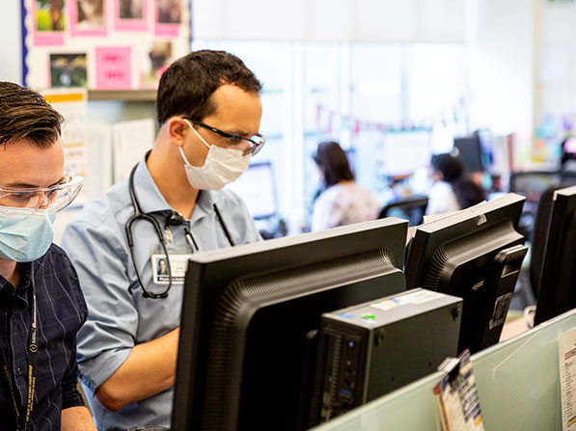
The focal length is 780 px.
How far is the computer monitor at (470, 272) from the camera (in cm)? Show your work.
Endpoints: (475, 205), (474, 353)
Physical size ≈ 26.4 cm
Apparent size = √((475 - 474)² + (353 - 205)²) = 148 px
Distance from the camera = focal length × physical size / apparent size = 780 × 26.4 / 148 = 139.1 cm
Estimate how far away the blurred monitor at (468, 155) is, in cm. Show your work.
Endpoints: (465, 136), (473, 173)
Physical size ≈ 28.5 cm
Apparent size = √((473 - 465)² + (173 - 136)²) = 38 px
Distance from the camera = focal length × physical size / apparent size = 780 × 28.5 / 38 = 585.0 cm
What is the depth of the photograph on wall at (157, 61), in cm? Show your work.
Endpoints: (164, 40), (151, 87)
Physical size ≈ 22.8 cm
Apparent size = √((164 - 151)² + (87 - 40)²) = 49 px
Distance from the camera = focal length × physical size / apparent size = 780 × 22.8 / 49 = 362.9 cm
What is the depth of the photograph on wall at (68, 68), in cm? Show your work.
Endpoints: (49, 70), (87, 70)
Physical size ≈ 16.4 cm
Apparent size = 87 - 49 = 38 px
Distance from the camera = focal length × physical size / apparent size = 780 × 16.4 / 38 = 336.6 cm
